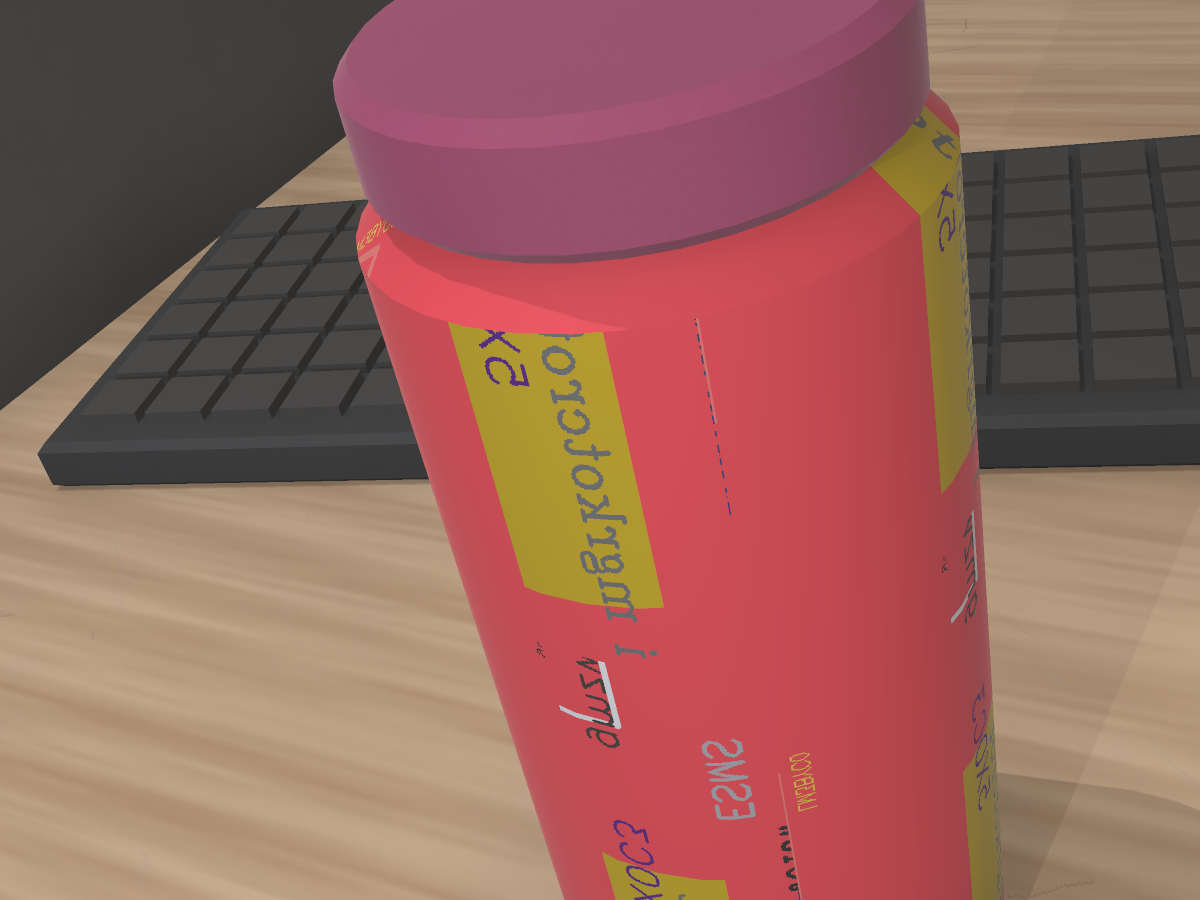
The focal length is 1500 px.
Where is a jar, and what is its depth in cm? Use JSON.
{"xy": [698, 426], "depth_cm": 14.7}
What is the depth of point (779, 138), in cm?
13.5
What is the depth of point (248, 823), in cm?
28.0
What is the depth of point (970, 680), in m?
0.19
